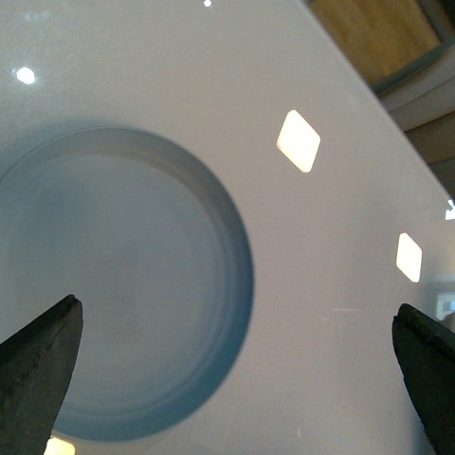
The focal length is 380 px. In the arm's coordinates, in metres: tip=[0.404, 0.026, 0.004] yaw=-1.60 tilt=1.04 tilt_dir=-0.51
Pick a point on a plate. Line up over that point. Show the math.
Plate: at (110, 217)
Spot straight below the gripper: (33, 339)
Error right in the image ~ 0.036 m
Error up in the image ~ 0.086 m
Image right, in the arm's axes = (cos(yaw), sin(yaw)) = (cos(-1.60), sin(-1.60)) = (-0.029, -1.000)
Image up, in the arm's axes = (-sin(yaw), cos(yaw)) = (1.000, -0.029)
Move = error right * image right + error up * image up = 0.036 * (-0.029, -1.000) + 0.086 * (1.000, -0.029) = (0.085, -0.038) m
Target = tip + move = (0.404, 0.026) + (0.085, -0.038) = (0.489, -0.012) m
Distance to move = sqrt(0.085**2 + (-0.038)**2) = 0.093 m
Lined up before the move (within 0.02 m)? 0.093 >= 0.02, so no
